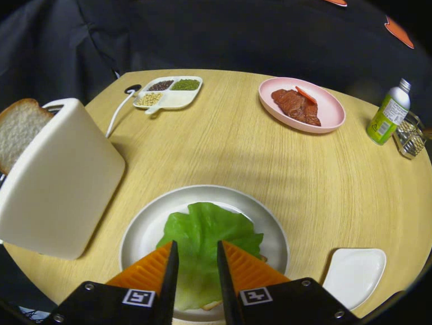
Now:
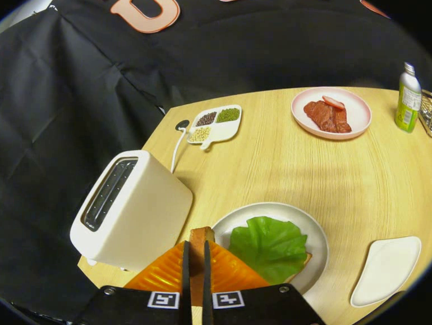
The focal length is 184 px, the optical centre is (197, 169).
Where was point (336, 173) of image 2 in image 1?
[299, 165]
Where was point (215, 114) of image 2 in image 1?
[171, 83]
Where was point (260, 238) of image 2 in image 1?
[203, 230]
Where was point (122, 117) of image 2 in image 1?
[73, 77]
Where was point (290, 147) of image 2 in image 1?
[250, 129]
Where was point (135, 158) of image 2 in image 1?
[60, 107]
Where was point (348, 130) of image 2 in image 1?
[317, 124]
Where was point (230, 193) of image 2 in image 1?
[170, 169]
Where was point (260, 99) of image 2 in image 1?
[225, 76]
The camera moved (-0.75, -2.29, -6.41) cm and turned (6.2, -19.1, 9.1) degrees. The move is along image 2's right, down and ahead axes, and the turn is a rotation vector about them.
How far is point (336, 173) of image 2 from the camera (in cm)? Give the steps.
In image 1: (299, 165)
Lens distortion: too large to triangulate
Depth by eye ≈ 26.0 cm
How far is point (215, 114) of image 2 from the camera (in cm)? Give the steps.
In image 1: (171, 83)
Lens distortion: too large to triangulate
Depth by eye ≈ 54.0 cm
